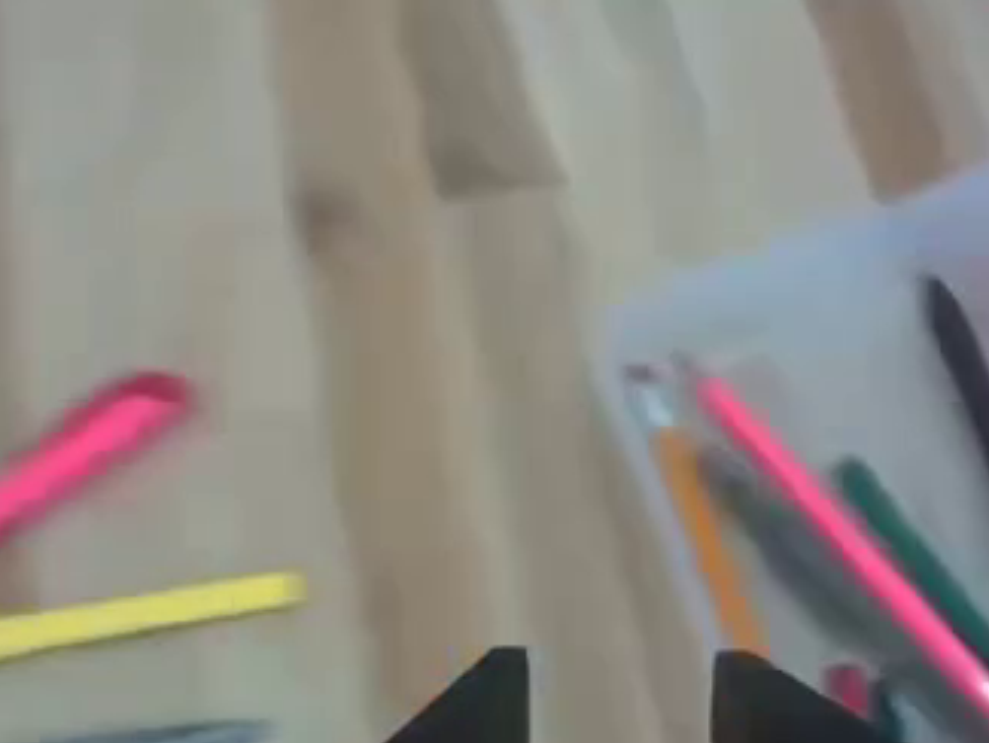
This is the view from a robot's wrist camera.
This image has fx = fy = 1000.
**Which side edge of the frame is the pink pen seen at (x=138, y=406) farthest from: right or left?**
right

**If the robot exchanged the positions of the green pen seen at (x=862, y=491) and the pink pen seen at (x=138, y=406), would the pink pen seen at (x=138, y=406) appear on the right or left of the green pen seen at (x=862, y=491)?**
right

